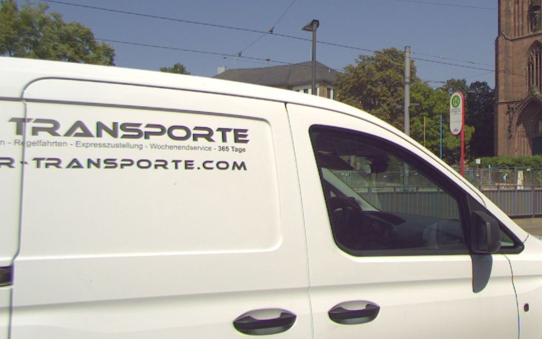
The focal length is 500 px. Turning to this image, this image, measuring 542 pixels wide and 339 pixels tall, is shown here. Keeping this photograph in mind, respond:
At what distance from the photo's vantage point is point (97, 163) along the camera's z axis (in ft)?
5.51

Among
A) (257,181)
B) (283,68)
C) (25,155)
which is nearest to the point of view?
(25,155)

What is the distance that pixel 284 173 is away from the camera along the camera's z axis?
1929mm

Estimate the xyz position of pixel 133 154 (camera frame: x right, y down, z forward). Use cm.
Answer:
(-44, -5, 173)

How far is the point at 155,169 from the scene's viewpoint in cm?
182

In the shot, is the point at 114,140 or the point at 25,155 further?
the point at 114,140

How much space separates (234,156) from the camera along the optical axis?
1.85 metres

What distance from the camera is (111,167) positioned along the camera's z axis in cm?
171

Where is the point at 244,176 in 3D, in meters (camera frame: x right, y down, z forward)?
(-0.09, 0.03, 1.84)

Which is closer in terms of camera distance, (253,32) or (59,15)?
(59,15)

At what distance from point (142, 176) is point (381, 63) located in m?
71.4

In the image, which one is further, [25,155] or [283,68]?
[283,68]

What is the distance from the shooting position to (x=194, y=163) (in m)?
1.79

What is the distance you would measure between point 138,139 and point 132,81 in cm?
20

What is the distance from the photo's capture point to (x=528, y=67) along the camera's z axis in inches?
2657

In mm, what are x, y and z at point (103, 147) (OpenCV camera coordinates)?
(-525, -69, 1718)

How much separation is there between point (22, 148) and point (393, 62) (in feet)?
235

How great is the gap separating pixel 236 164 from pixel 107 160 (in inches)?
17.1

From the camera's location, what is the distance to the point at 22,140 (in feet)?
5.52

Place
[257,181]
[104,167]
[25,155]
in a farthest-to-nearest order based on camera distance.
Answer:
[257,181]
[104,167]
[25,155]

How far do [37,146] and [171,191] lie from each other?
1.35ft

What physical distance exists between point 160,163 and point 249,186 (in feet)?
1.01

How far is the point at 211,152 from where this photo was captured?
182 centimetres
